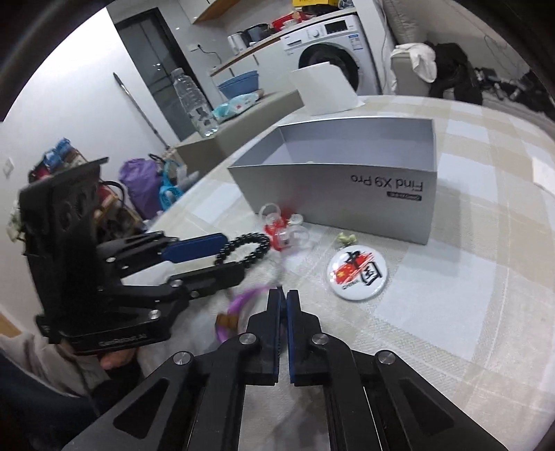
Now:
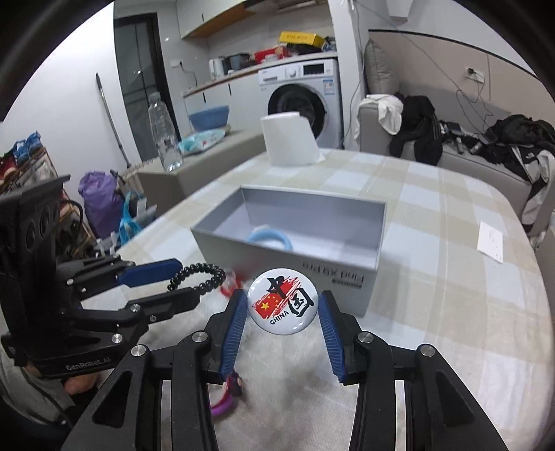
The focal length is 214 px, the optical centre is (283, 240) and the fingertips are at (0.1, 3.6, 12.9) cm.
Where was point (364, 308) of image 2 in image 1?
[427, 231]
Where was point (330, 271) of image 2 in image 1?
[383, 182]
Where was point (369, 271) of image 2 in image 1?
[428, 174]
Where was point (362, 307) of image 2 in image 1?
[425, 228]
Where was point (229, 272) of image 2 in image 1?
[273, 208]
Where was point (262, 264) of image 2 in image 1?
[308, 190]
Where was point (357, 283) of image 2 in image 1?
[416, 194]
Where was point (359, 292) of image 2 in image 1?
[419, 206]
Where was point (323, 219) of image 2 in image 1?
[369, 145]
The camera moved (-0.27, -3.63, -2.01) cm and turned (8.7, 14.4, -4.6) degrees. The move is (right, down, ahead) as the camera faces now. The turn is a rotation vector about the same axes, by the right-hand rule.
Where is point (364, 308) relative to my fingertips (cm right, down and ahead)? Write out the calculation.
Same point in image 1: (427, 231)
Lens distortion: too large to triangulate
Depth by eye ≈ 16.5 cm
Right of the camera ≈ 6.8 cm
Down from the camera ≈ 5.7 cm
Offset = (right, down, depth) - fingertips = (6.8, 5.7, 16.5) - (0.1, 3.6, 12.9) = (6.7, 2.1, 3.6) cm
Between the fingers? no
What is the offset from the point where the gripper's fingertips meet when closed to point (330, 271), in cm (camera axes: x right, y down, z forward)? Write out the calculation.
Same point in image 1: (383, 182)
Lens distortion: too large to triangulate
Depth by eye ≈ 15.4 cm
Right of the camera = (x - centre x) × depth / focal length = (330 - 283) × 15.4 / 214 = 3.4 cm
Down from the camera = (y - centre y) × depth / focal length = (271 - 240) × 15.4 / 214 = 2.2 cm
Offset = (right, down, depth) - fingertips = (3.4, 2.2, 15.4) - (0.1, 3.6, 12.9) = (3.3, -1.4, 2.5) cm
Between the fingers? no
